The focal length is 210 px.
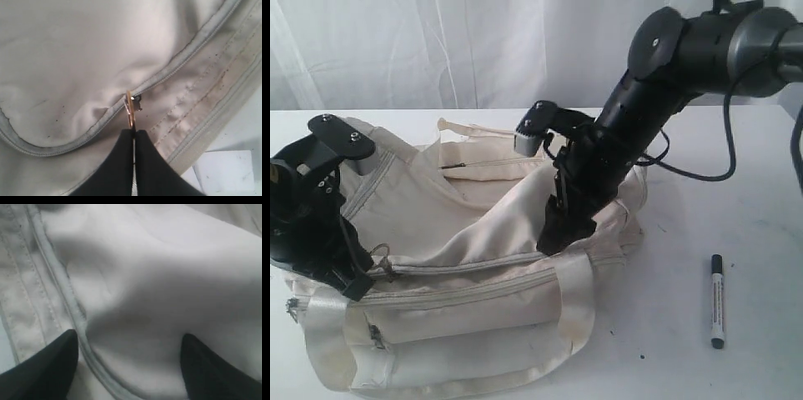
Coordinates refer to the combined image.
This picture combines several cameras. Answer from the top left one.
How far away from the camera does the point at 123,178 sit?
0.07 m

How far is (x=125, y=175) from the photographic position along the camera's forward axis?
7.5 cm

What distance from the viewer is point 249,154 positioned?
245 millimetres

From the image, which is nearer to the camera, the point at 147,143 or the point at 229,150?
the point at 147,143

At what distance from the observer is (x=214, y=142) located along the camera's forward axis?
24.8cm

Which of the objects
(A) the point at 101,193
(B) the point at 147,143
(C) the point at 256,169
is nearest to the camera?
(A) the point at 101,193

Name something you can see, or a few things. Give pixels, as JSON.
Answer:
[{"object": "grey zipper", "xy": [174, 68]}]

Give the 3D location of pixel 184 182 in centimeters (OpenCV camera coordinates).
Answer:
(1.8, 2.8, 7.1)

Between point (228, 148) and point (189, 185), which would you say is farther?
point (228, 148)

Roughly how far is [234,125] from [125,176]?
21.1 centimetres

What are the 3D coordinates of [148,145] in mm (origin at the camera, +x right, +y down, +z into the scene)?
(8, 22, 97)

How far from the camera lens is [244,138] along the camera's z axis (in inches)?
9.68

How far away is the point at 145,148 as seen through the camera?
3.68 inches

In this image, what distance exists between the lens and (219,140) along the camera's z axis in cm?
24.8

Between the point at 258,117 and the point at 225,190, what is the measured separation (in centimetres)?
9.1

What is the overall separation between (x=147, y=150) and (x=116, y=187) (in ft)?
0.09

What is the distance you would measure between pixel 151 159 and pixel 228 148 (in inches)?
7.66

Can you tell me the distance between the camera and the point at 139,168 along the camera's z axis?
8.3cm
